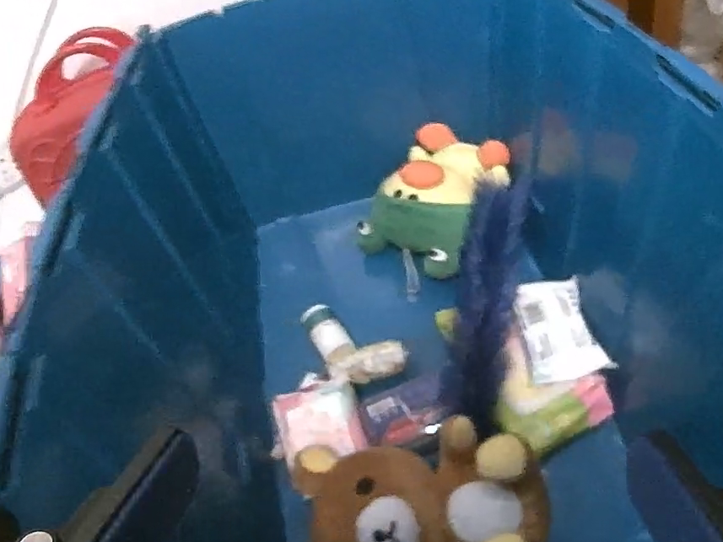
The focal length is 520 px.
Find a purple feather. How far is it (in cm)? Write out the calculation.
Pixel: (487, 295)
Endpoints: (457, 296), (513, 305)
Span in the image = √((513 − 457)² + (305 − 296)²) = 57 px
Actual span ≈ 5.3 cm
Distance = focal length × actual span ÷ span in the image = 520 × 5.3 ÷ 57 = 48.4 cm
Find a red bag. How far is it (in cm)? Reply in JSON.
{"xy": [62, 117], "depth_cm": 53.4}
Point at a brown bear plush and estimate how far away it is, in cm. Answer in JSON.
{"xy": [414, 527], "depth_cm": 30.9}
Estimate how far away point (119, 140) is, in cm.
33.6
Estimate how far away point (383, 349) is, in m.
0.48
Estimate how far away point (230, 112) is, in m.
0.55
